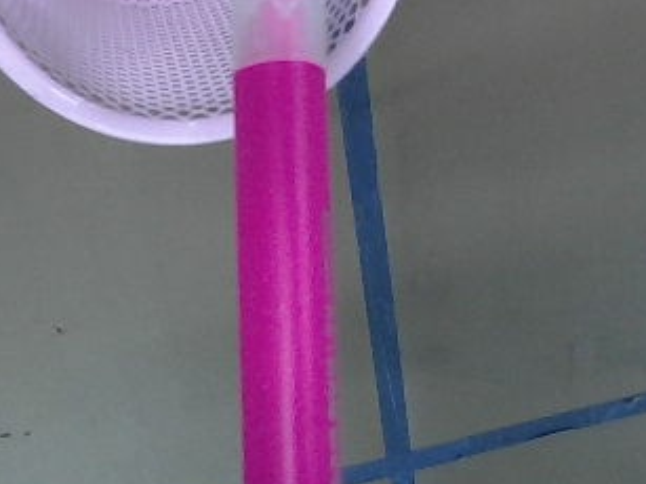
<question>In the actual world, pixel [615, 194] is how far from pixel [432, 198], in millimeters? Spell it out.</question>
<answer>sixty-five millimetres</answer>
<question>In this picture, how far from the camera is pixel [30, 150], in millimeters? Spell it out.</question>
<answer>two hundred ninety-one millimetres</answer>
<question>Depth of pixel [432, 198] from the viewer, in millimeters? Spell it out.</question>
<answer>three hundred thirty-two millimetres</answer>
<question>Could you estimate how far pixel [407, 310] is from the camera, in millimeters? Spell it out.</question>
<answer>three hundred fifty-one millimetres</answer>
<question>Can you tell how far pixel [615, 194] is from the camera, in millimeters? Spell it out.</question>
<answer>three hundred forty-seven millimetres</answer>
